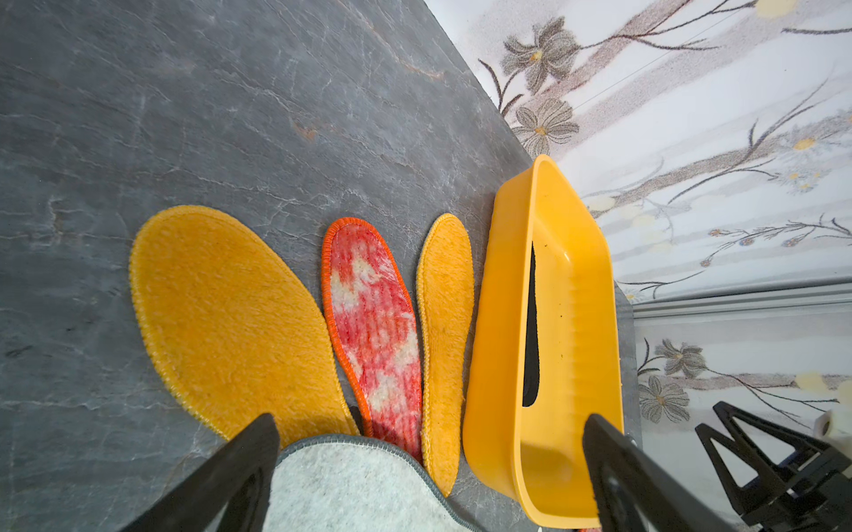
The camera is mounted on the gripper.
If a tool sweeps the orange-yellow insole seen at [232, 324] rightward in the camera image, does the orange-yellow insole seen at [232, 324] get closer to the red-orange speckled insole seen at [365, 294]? Yes
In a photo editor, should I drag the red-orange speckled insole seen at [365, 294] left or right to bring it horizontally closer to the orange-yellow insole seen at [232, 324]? Left
